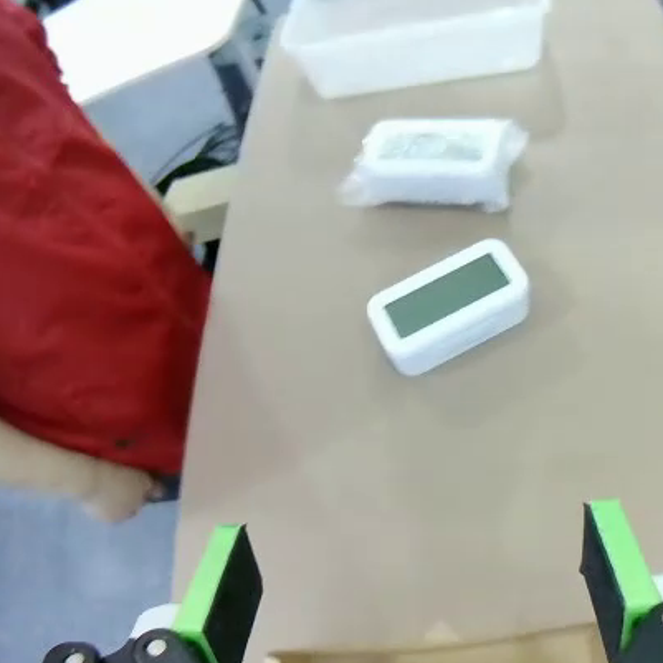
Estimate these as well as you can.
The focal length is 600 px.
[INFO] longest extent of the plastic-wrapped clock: 16.2 cm
